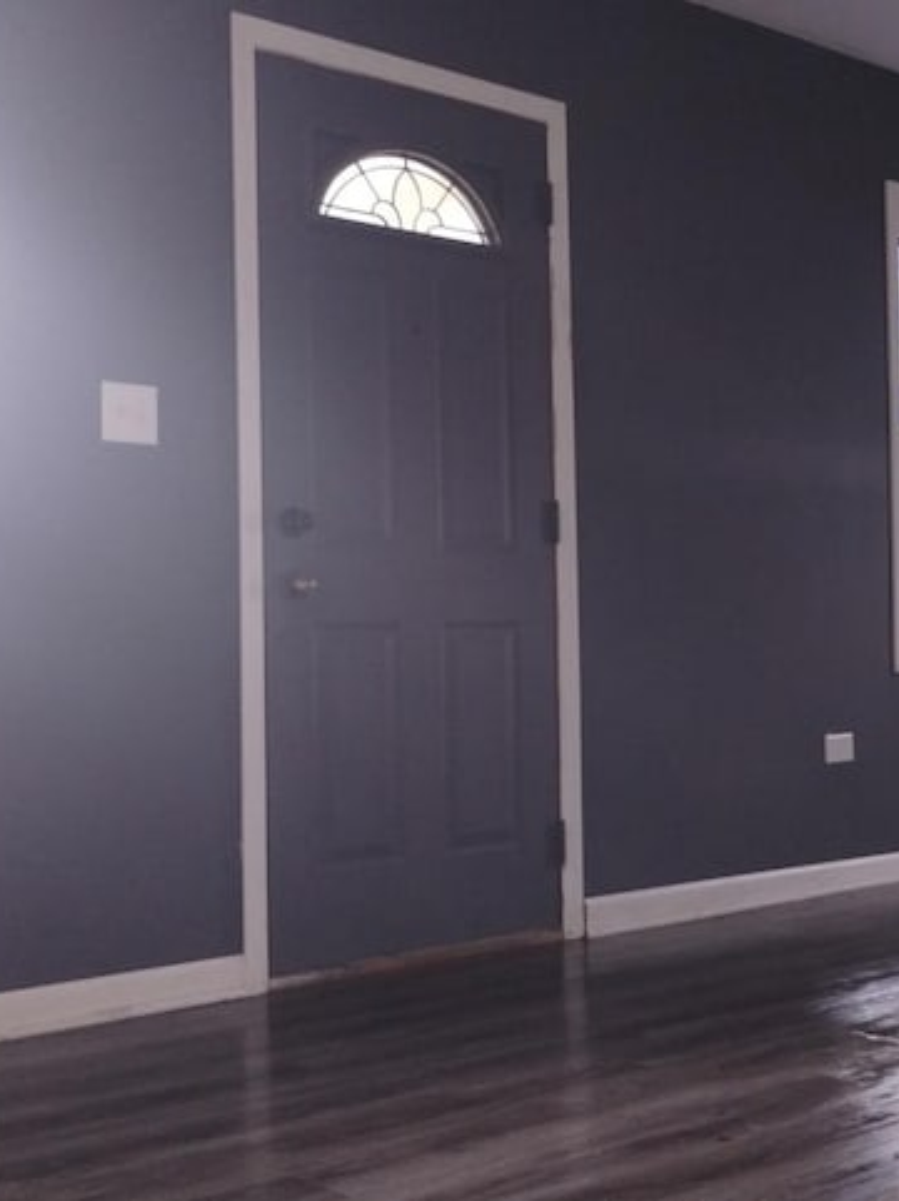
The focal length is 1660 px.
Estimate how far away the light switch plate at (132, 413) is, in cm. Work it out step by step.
Edge pixels: (129, 382), (129, 445)
Real size: about 14.5 cm
Apparent size = 445 - 382 = 63 px
Depth = focal length * real size / apparent size = 1660 * 14.5 / 63 = 382.1 cm
